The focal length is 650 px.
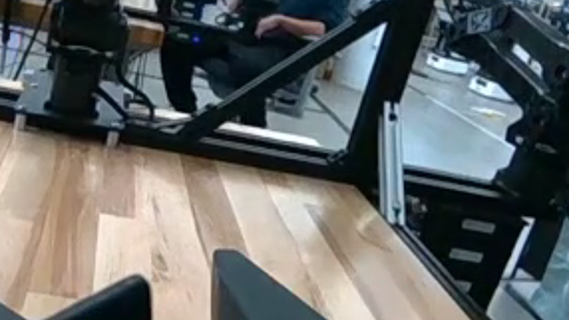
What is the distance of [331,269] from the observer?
1.976 feet

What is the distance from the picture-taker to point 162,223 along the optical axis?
1.933 ft

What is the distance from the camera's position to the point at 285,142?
87.7 centimetres

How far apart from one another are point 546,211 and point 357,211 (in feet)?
1.10

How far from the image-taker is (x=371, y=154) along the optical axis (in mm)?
848

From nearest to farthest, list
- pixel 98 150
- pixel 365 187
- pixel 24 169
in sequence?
pixel 24 169 < pixel 98 150 < pixel 365 187

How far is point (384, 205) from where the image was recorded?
0.78 metres

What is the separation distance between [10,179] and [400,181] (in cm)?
44.9

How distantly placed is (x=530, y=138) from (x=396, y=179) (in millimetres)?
252

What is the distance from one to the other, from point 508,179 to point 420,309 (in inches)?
17.86

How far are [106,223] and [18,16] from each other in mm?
1308

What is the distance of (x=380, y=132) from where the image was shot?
83.2 centimetres

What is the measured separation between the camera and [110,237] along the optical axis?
53.3cm

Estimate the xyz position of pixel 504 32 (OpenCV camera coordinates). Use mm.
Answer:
(297, -175, 957)

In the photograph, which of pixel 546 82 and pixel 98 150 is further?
pixel 546 82

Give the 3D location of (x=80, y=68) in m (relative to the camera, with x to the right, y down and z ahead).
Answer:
(-0.239, -0.107, 0.729)

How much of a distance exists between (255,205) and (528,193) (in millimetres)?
440

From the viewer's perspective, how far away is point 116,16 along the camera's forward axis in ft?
2.30

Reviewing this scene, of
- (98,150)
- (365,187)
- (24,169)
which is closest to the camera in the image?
(24,169)

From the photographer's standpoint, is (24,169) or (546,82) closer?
(24,169)

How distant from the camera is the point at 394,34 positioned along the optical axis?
0.81m

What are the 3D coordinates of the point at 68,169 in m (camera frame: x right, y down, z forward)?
(-0.224, 0.010, 0.644)
